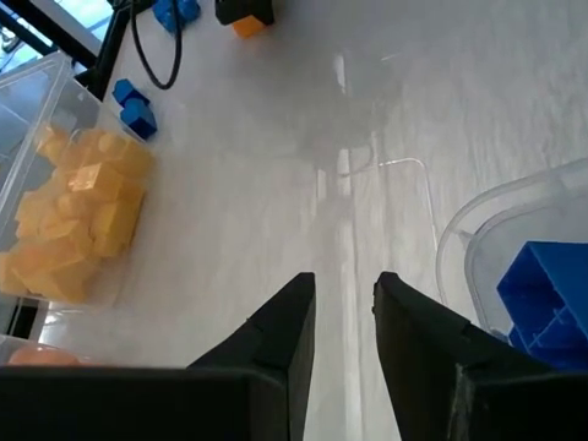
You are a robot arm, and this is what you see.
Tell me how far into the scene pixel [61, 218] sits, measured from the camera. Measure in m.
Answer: 0.40 m
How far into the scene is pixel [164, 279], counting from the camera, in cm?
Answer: 42 cm
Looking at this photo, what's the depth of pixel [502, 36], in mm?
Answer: 356 mm
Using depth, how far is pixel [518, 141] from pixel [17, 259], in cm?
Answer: 43 cm
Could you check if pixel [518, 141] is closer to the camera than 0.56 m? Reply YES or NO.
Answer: YES
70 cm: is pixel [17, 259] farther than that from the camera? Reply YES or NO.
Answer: NO
